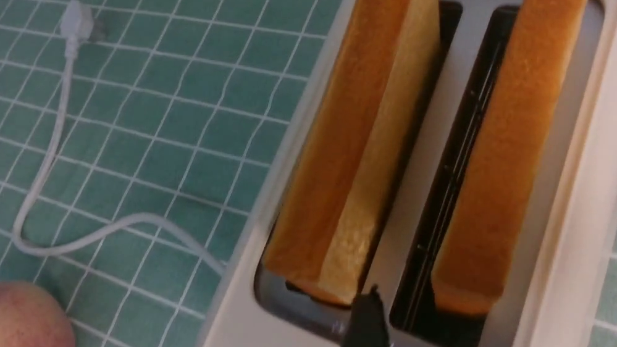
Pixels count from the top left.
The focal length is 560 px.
Question: What distance is the spot at pixel (x=128, y=262) from the camera at?
A: 464 millimeters B: 733 millimeters
Answer: A

Question: Given 310 millimeters, is the spot at pixel (x=80, y=297) nearer the camera than that?
A: No B: Yes
Answer: A

Question: Who's farther from the camera here, the spot at pixel (x=403, y=292) or the spot at pixel (x=189, y=137)?
A: the spot at pixel (x=189, y=137) B: the spot at pixel (x=403, y=292)
Answer: A

Question: In this picture, how far from the camera is the spot at pixel (x=153, y=217)?
A: 465 millimeters B: 294 millimeters C: 185 millimeters D: 737 millimeters
Answer: A

